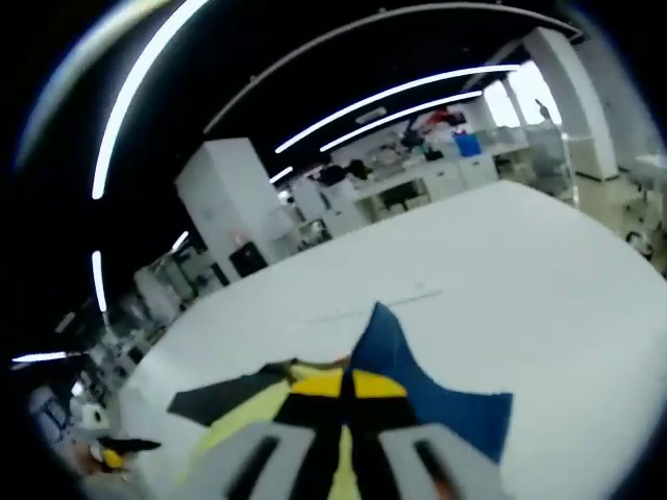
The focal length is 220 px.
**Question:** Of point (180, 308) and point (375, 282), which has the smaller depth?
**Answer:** Going with point (375, 282).

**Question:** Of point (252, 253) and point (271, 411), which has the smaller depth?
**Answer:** Going with point (271, 411).

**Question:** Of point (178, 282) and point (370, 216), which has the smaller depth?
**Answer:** Going with point (370, 216).

